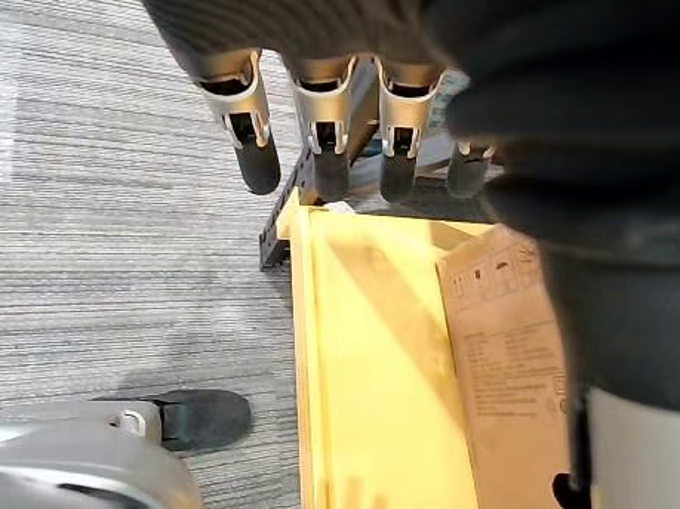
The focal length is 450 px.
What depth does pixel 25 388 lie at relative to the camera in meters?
0.489

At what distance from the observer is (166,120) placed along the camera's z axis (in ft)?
2.047

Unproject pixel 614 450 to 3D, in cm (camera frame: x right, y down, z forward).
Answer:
(3.9, 2.8, 6.0)

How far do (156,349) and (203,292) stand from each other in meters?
0.084

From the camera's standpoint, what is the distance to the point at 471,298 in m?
0.393

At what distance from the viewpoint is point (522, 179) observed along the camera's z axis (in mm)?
60

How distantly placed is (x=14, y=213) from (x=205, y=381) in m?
0.288

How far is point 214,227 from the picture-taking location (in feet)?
1.956

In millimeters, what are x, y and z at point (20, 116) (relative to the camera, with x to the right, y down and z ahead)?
(-384, -167, 572)

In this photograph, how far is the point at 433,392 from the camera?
15.07 inches

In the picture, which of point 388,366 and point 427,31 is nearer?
point 427,31

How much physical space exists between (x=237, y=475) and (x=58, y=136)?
18.20 inches

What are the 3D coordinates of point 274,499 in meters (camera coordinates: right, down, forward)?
(-0.075, 0.285, 0.518)

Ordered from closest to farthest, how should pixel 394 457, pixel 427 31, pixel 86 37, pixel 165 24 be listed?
pixel 427 31 → pixel 165 24 → pixel 394 457 → pixel 86 37

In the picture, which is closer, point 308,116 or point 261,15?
point 261,15

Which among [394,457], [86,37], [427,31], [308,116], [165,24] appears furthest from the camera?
[86,37]

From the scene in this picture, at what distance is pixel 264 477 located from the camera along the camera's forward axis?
1.714 feet

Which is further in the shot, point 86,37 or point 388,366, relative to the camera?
point 86,37

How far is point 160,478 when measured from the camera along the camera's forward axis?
182 mm

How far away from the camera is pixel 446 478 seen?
14.24 inches

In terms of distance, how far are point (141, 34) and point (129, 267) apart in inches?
13.34

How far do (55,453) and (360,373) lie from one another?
0.755 ft

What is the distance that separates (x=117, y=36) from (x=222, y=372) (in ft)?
1.572
